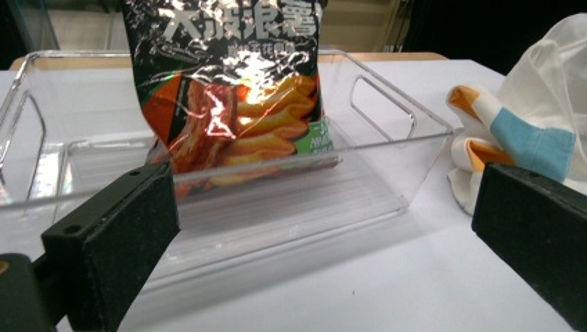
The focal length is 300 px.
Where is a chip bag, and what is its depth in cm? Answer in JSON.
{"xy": [230, 90], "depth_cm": 17.7}
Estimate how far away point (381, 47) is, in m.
1.937
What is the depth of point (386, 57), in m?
0.638
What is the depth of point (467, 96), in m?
0.273
